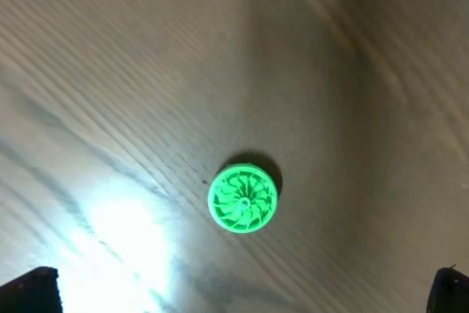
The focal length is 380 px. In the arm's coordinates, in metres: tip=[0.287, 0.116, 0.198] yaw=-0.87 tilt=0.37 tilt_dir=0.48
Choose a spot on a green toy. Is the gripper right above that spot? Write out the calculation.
Green toy: pixel (242, 195)
Going straight down, the gripper lands at: (216, 175)
Gap right in the picture ≈ 0.020 m
Gap up in the picture ≈ -0.014 m
Picture right, in the arm's axes = (cos(yaw), sin(yaw)) = (cos(-0.87), sin(-0.87)) = (0.645, -0.764)
Picture up, in the arm's axes = (-sin(yaw), cos(yaw)) = (0.764, 0.645)
Move = gap right * picture right + gap up * picture up = 0.020 * (0.645, -0.764) + (-0.014) * (0.764, 0.645) = (0.002, -0.024) m
New position = tip + move = (0.287, 0.116) + (0.002, -0.024) = (0.289, 0.092) m
Distance to move = sqrt(0.002^2 + (-0.024)^2) = 0.024 m
Lined up (within 0.02 m)? 0.024 >= 0.02, so no
